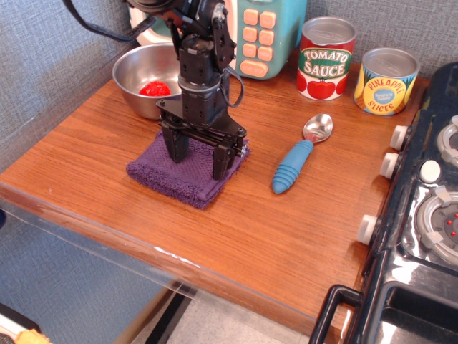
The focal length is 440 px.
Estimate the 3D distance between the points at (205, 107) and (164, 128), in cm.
6.5
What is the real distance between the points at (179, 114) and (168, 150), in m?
0.05
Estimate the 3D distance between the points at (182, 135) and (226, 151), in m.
0.07
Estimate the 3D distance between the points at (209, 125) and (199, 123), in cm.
1.0
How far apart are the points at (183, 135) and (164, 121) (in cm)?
3.2
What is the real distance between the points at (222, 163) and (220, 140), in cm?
2.3
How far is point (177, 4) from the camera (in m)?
0.28
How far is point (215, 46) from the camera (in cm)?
36.2
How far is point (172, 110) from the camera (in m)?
0.44
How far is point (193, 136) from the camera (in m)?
0.45
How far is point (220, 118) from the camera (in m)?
0.43
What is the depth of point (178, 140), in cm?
46.9
